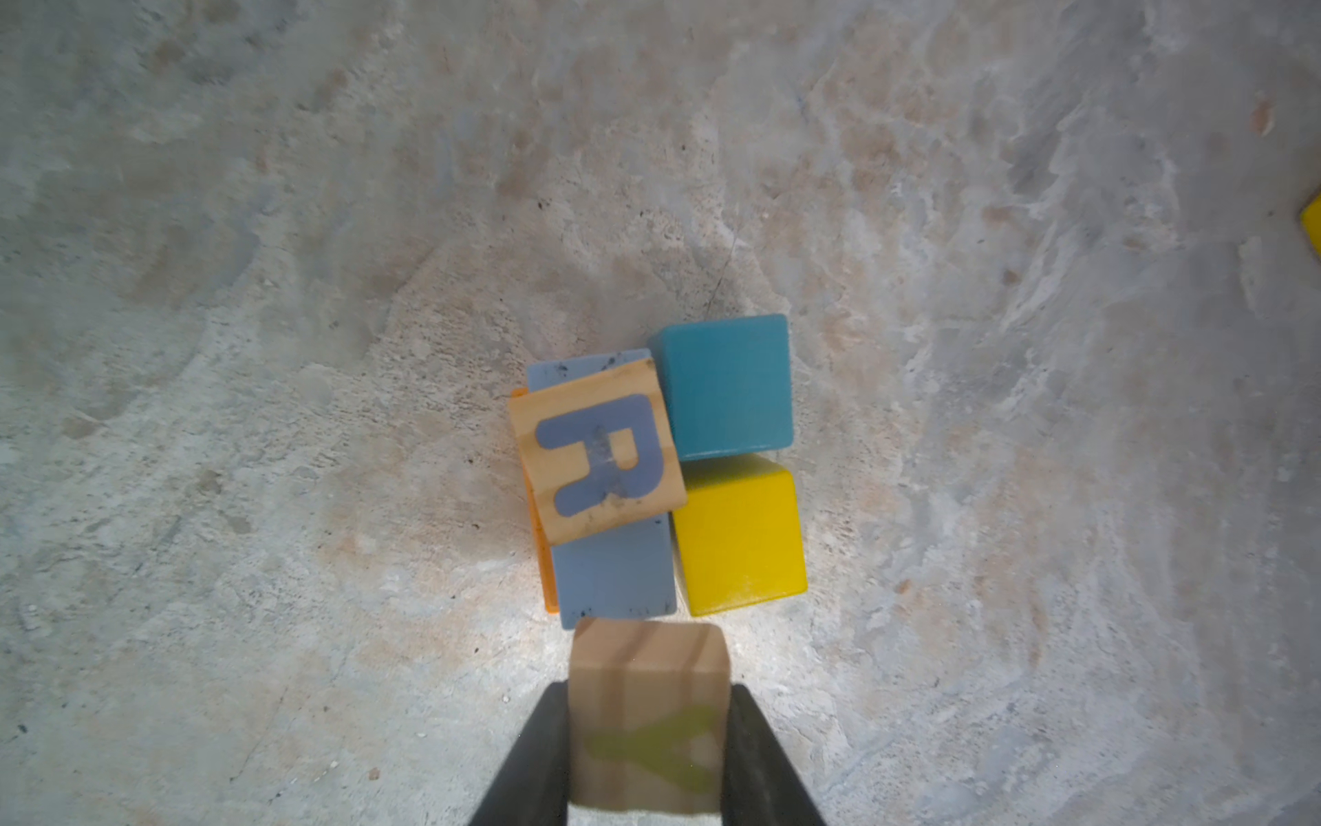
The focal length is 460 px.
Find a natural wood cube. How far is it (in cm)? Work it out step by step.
Location: (644, 658)
Endpoints: (568, 713), (726, 720)
Apparent size = √((726 - 568)² + (720 - 713)²) = 158 px
Real size ≈ 2.8 cm
Depth = focal length · real size / apparent size = 460 · 2.8 / 158 = 8.2 cm
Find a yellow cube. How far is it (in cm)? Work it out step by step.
Location: (740, 532)
Endpoints: (676, 541), (800, 525)
Apparent size = √((800 - 676)² + (541 - 525)²) = 125 px
Real size ≈ 3.0 cm
Depth = focal length · real size / apparent size = 460 · 3.0 / 125 = 11.0 cm
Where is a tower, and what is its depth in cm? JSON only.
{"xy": [607, 501], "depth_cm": 9.3}
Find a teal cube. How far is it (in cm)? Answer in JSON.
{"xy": [726, 386], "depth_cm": 10.7}
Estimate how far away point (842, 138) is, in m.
0.130
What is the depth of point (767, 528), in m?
0.111
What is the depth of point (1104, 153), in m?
0.136
